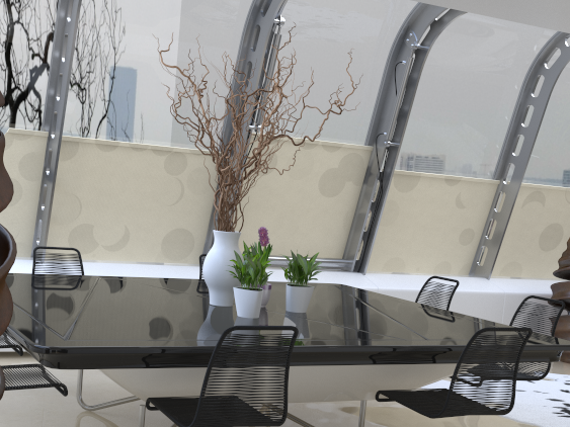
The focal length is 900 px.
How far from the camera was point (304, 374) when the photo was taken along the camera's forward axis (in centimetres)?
452

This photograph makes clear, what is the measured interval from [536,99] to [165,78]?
375cm

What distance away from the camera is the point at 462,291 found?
881 cm

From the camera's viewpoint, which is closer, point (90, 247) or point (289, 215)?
point (90, 247)

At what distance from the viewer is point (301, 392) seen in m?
4.70

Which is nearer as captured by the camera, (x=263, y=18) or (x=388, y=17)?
(x=263, y=18)

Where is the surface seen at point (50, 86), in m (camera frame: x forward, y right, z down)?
(6.88, -1.80, -0.97)

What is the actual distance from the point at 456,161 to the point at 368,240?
4.15ft

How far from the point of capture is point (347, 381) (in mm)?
4737

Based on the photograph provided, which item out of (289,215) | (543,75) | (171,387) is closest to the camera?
(171,387)

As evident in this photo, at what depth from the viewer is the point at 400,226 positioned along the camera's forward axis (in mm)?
8858

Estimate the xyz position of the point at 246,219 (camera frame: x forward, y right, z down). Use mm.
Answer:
(8039, -346, 51)

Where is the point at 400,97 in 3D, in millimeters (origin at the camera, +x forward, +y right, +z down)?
(8046, 1010, -1013)

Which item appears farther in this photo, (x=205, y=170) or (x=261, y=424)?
(x=205, y=170)

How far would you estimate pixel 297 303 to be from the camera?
16.9ft

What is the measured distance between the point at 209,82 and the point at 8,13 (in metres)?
1.70

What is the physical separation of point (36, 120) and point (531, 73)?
477cm

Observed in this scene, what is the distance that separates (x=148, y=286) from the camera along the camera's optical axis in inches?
227

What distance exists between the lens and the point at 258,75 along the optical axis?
7.33 metres

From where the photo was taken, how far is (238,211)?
7973mm

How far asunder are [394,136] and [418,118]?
44cm

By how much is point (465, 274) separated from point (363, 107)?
233 cm

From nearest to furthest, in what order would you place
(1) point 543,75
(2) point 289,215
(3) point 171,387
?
(3) point 171,387 < (2) point 289,215 < (1) point 543,75
